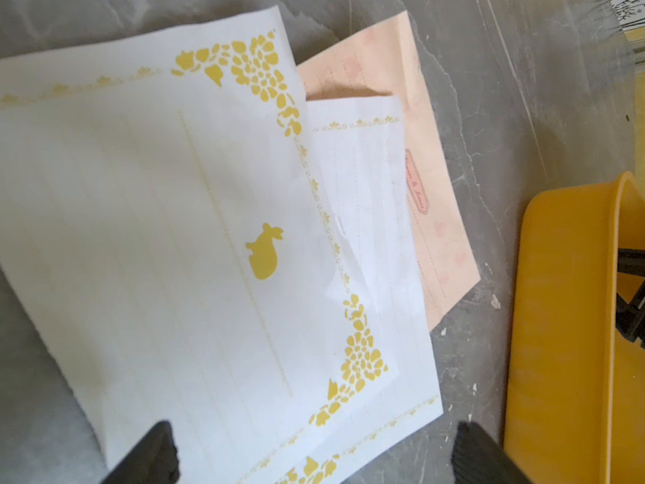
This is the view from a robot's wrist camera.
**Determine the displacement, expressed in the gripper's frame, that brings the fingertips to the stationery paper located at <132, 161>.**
left: 5.2 centimetres, up: 5.0 centimetres, forward: 4.9 centimetres

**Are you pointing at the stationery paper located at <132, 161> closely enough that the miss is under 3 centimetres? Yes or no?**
no

